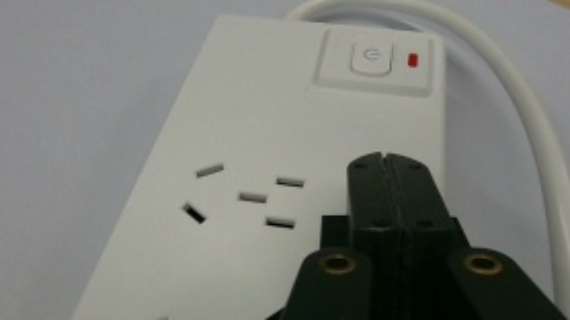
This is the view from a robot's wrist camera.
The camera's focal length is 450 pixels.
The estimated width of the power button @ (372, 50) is 1.2 cm.
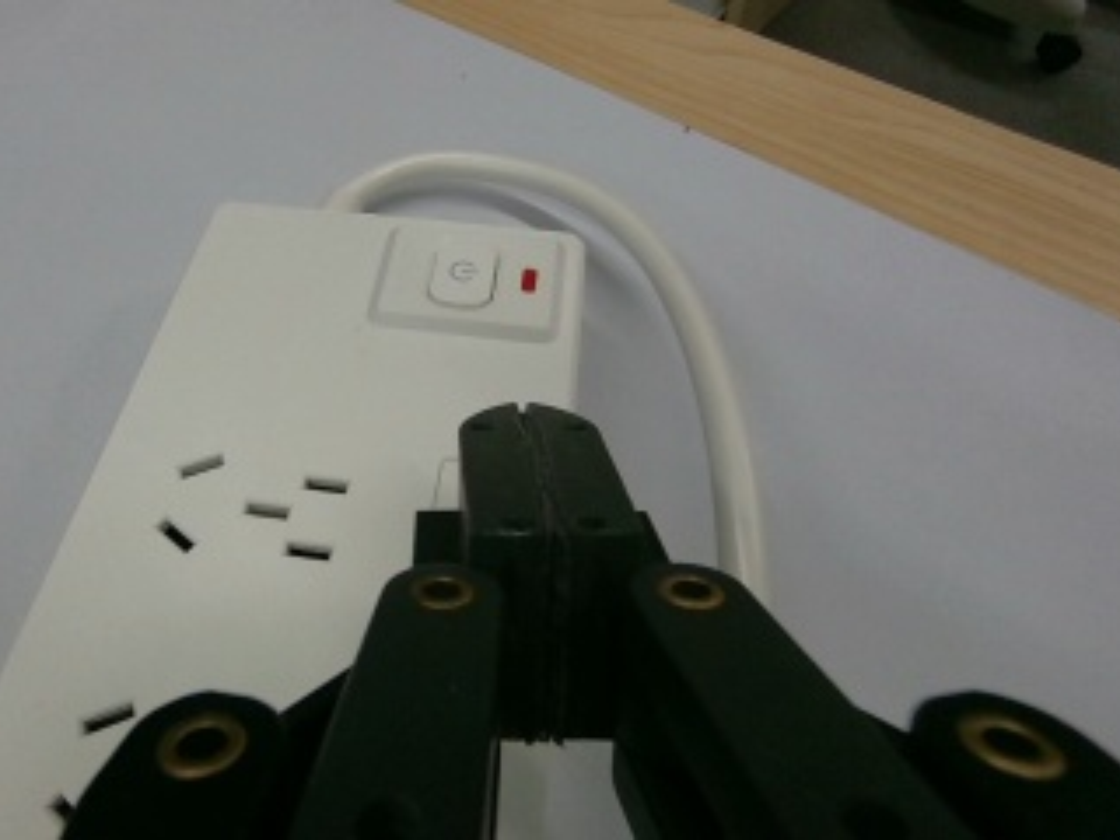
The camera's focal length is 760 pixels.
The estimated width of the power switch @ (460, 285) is 1.4 cm.
